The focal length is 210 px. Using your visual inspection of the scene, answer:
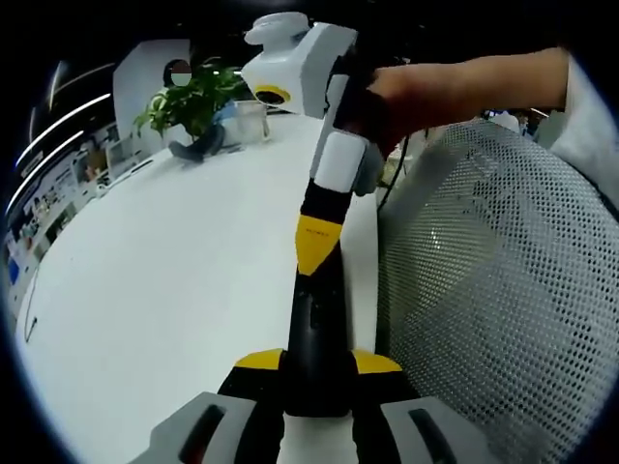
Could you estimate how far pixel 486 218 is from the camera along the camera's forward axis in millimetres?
99

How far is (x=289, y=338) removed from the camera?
0.122 m

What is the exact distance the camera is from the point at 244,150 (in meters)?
0.493

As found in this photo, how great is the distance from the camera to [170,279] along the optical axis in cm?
17.0

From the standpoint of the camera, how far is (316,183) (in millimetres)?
104

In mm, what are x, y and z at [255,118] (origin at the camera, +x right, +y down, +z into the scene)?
(-189, -382, 492)

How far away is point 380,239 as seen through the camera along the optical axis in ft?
0.734

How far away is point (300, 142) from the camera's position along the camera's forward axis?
1.707 feet

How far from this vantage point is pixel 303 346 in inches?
4.33

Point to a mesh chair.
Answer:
[493, 290]

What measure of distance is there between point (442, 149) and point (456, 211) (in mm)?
68

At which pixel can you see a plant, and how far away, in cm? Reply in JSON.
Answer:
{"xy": [189, 101], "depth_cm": 38.6}

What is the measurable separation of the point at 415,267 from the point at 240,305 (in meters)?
0.147

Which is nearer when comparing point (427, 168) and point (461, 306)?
point (461, 306)

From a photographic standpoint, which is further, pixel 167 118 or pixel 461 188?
pixel 167 118

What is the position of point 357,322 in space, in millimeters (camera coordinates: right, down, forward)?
(28, 55, 145)

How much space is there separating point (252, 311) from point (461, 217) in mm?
175

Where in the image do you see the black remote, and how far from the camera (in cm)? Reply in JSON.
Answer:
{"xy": [317, 319], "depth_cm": 12.6}

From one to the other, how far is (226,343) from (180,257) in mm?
126

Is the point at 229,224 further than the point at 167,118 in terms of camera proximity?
No
